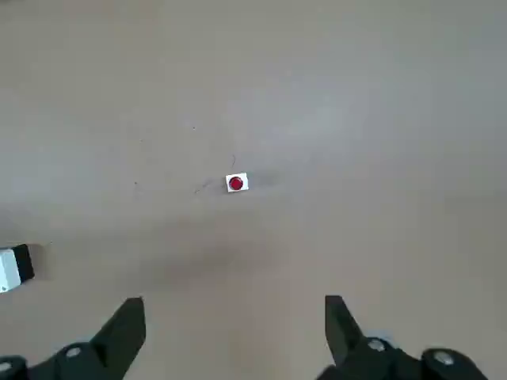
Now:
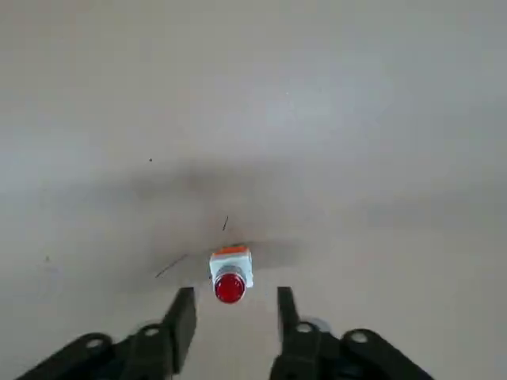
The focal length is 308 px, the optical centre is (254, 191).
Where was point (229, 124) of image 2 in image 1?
[235, 108]
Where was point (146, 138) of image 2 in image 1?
[190, 116]
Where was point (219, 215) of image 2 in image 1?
[229, 158]
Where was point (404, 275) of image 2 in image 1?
[336, 193]
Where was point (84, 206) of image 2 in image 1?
[155, 154]
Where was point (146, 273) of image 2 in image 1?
[188, 192]
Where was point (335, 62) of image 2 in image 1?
[291, 74]
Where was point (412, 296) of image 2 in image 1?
[341, 206]
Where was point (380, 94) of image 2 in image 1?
[317, 90]
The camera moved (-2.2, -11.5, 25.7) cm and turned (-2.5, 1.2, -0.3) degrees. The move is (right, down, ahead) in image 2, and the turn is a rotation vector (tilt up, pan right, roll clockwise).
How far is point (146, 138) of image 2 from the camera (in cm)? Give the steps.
In image 1: (190, 116)
Lens distortion: small
Corrected for the turn = (190, 116) rotated by (2.5, -1.2, 0.3) degrees = (183, 101)
Parallax in x = 183 - 146 = 37 px
Pixels from centre = 183 - 254 = -71 px
Depth = (focal length × move right - pixels from centre × move ahead) / parallax = (308 × (-2.2) - (-71) × 25.7) / 37 = (-677.6 - (-1824.7)) / 37 = 1147.1 / 37 = 31.0 cm
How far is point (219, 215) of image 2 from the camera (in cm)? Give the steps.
In image 1: (229, 158)
Lens distortion: small
Corrected for the turn = (229, 158) rotated by (2.5, -1.2, 0.3) degrees = (223, 144)
Parallax in y = 144 - 215 = -71 px
Pixels from centre = 144 - 191 = -47 px
Depth = (focal length × move down - pixels from centre × move ahead) / parallax = (308 × (-11.5) - (-47) × 25.7) / (-71) = (-3542 - (-1207.9)) / (-71) = -2334.1 / (-71) = 32.9 cm
